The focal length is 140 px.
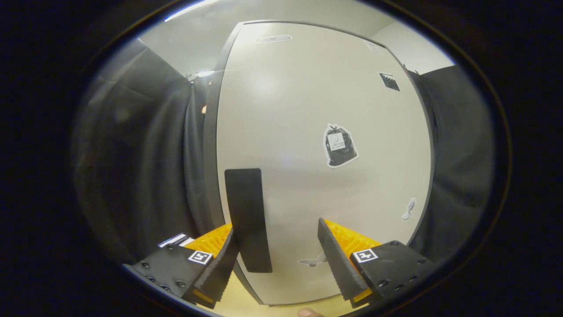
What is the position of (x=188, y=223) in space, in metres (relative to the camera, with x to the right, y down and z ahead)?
(-0.573, 0.400, 0.633)

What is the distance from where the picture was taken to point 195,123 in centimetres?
67.8

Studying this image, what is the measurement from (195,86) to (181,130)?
1.266ft

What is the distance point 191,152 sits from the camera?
2.230 ft

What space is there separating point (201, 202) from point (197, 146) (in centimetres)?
34.7

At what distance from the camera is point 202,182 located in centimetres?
65.7

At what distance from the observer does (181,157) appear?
0.679 meters

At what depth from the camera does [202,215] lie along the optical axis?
2.177 feet

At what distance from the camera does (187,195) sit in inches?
26.77

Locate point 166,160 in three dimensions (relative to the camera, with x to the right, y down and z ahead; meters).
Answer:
(-0.646, -0.021, 0.584)

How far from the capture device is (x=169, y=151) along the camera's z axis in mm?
601

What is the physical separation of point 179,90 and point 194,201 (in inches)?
31.90

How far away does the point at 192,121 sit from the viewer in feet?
2.250

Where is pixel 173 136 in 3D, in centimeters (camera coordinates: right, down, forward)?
(-64.1, -18.4, 63.0)

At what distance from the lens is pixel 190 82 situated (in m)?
0.689
